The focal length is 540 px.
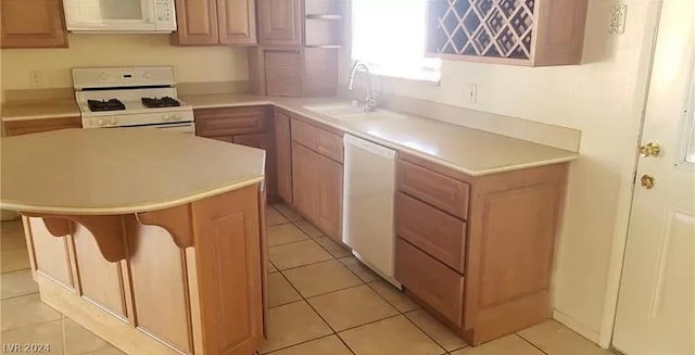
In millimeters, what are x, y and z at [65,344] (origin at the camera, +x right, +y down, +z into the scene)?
(-1321, 784, 2520)

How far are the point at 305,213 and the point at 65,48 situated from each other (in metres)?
2.13

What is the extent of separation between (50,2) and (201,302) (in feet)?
8.96

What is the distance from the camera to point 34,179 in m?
1.94

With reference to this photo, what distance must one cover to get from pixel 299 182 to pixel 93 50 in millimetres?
1910

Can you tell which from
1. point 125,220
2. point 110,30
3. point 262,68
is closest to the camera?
point 125,220

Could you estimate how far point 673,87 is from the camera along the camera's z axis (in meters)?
2.11

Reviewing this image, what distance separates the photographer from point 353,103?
4.09 m

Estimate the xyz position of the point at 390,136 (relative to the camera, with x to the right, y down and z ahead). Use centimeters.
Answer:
(23, -23, 294)

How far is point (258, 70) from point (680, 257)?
11.2 feet

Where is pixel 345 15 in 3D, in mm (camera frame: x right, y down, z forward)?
(-13, -1298, 4312)

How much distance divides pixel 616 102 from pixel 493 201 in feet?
2.21

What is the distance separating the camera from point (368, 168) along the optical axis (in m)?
3.02

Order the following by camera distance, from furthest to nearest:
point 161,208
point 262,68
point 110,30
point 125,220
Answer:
point 262,68 > point 110,30 > point 125,220 > point 161,208

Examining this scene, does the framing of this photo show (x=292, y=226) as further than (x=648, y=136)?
Yes

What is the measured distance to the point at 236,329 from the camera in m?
2.23

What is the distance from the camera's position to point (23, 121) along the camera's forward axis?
354 centimetres

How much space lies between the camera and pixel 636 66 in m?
2.22

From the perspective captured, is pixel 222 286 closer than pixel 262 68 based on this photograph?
Yes

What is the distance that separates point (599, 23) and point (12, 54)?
3889 millimetres

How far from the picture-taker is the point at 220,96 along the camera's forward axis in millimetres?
4570

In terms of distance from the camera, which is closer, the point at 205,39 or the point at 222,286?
the point at 222,286

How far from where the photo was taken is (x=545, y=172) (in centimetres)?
249
